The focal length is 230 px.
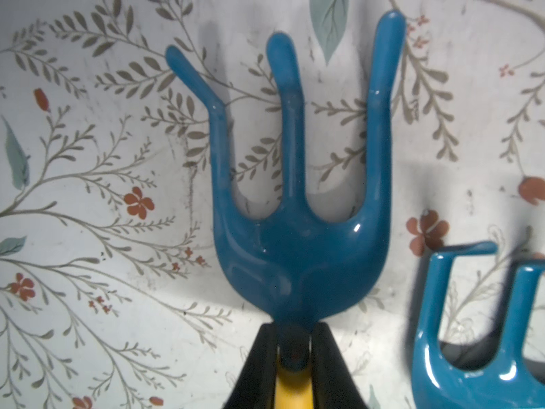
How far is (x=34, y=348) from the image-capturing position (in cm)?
14.5

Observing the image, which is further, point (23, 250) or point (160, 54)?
point (23, 250)

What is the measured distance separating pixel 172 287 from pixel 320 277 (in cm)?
7.4

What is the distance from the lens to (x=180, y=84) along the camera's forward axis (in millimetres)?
100

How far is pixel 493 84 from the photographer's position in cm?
7.4

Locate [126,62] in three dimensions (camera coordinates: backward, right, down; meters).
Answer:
(-0.104, -0.062, -0.057)

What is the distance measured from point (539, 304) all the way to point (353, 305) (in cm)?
7.1

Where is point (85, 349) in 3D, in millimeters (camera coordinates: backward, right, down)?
(-137, -104, 76)

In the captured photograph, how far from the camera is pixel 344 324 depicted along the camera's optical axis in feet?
0.332

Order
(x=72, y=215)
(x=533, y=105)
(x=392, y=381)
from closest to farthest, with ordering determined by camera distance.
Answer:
(x=533, y=105), (x=392, y=381), (x=72, y=215)

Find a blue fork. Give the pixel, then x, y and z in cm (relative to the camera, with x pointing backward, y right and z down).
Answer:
(297,254), at (-9.6, 1.1, 2.0)

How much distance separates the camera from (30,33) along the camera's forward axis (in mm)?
113

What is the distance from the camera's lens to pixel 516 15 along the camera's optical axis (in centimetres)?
7.0

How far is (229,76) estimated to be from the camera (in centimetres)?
9.5

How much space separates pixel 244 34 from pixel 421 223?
0.099 m

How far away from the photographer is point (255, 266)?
0.101 m

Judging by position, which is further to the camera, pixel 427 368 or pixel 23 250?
pixel 23 250

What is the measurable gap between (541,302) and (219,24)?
163 millimetres
